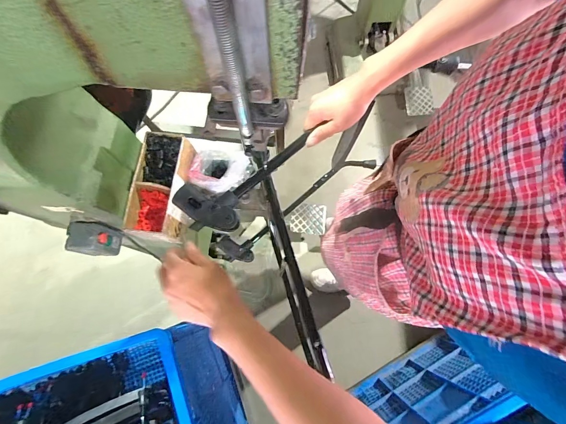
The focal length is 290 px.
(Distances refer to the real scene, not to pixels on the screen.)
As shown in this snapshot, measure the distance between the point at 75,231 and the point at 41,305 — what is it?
1.052 metres

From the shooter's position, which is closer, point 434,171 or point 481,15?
point 434,171

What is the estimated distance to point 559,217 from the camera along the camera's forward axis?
5.70 inches

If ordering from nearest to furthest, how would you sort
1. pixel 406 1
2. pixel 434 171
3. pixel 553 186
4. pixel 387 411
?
pixel 553 186
pixel 434 171
pixel 387 411
pixel 406 1

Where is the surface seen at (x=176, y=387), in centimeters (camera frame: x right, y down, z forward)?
(-25.1, 41.3, 68.2)

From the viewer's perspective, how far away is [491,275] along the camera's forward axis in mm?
183

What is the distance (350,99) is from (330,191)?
103.8cm

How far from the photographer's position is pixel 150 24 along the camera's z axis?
0.165m

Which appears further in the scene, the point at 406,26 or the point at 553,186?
the point at 406,26

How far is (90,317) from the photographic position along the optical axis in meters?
1.279

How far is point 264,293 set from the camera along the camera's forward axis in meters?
1.278

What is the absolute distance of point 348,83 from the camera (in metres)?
0.412

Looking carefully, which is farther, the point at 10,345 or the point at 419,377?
the point at 10,345

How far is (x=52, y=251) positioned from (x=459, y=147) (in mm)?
1675

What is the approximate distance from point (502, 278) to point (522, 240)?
0.029 metres

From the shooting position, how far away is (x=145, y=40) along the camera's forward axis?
0.176 m

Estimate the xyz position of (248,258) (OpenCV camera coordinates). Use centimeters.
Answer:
(-8.9, 12.1, 75.6)

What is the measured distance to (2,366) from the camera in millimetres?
1138

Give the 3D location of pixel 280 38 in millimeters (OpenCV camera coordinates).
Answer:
(-1, -100, 166)

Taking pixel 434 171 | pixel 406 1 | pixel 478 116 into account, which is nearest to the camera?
pixel 478 116

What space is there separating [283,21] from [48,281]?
1.565m

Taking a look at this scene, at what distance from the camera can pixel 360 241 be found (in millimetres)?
509

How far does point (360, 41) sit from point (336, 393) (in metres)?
1.618
